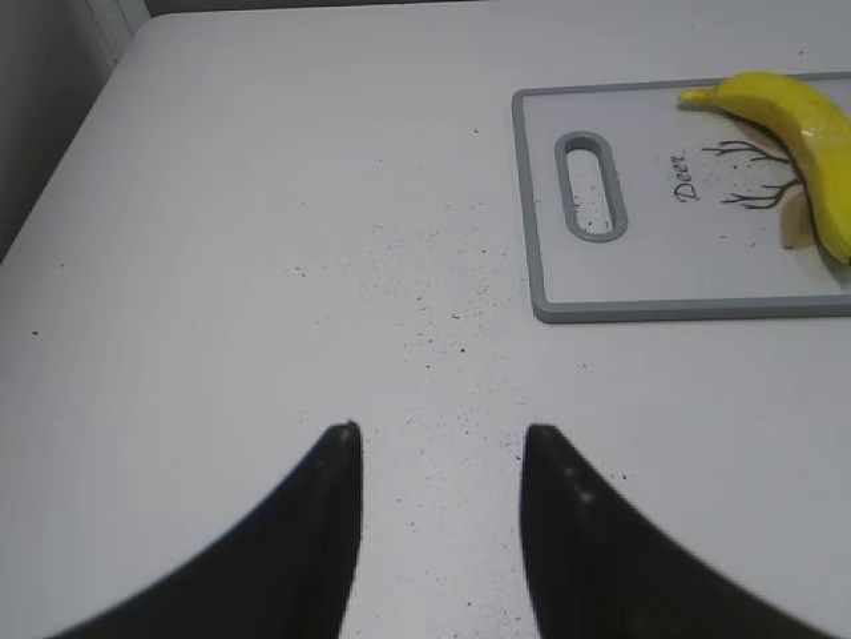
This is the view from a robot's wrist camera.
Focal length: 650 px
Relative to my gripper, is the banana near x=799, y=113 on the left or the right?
right

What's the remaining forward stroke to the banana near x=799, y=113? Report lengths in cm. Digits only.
35.8

